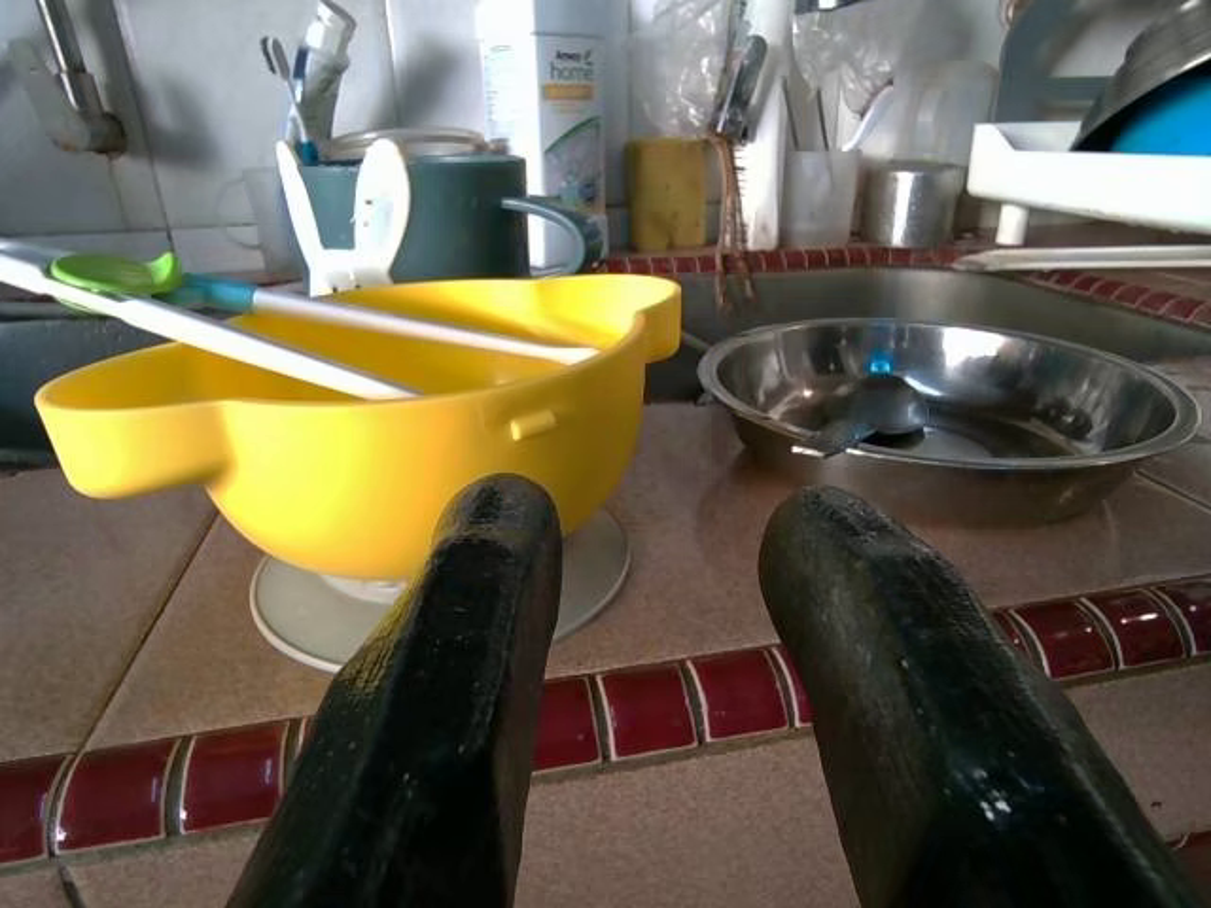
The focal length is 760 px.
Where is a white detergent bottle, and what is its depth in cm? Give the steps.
Location: (540, 46)
Endpoints: (486, 119), (602, 117)
Apparent span = √((602 − 486)² + (119 − 117)²) = 116 px
True span ≈ 8.8 cm
Depth = focal length × true span ÷ apparent span = 760 × 8.8 ÷ 116 = 57.7 cm
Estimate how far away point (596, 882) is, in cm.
17.2
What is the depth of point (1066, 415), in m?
0.28
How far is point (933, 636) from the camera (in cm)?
6.5
